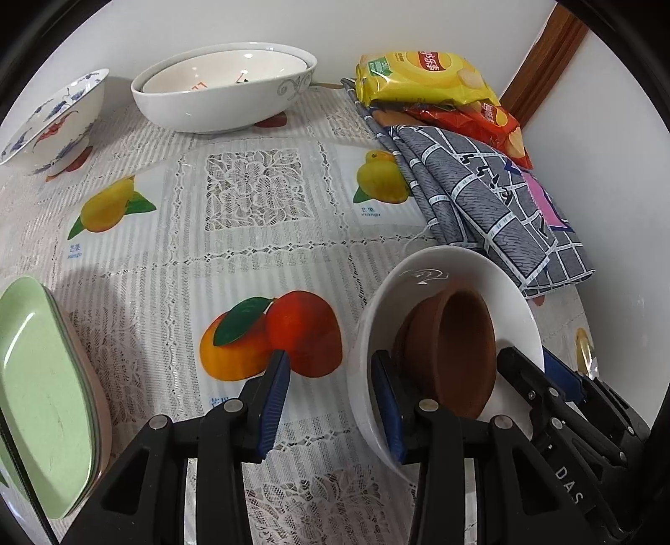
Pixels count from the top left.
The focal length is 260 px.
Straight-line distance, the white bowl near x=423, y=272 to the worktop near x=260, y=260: 10 cm.
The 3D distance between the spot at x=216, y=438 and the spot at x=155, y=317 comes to 10 cm.
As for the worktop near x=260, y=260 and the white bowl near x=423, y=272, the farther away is the worktop.
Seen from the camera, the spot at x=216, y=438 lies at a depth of 6 cm.
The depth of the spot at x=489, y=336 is 12 cm.
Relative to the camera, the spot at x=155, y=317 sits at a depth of 13 cm.
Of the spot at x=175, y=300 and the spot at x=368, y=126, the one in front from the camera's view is the spot at x=175, y=300.
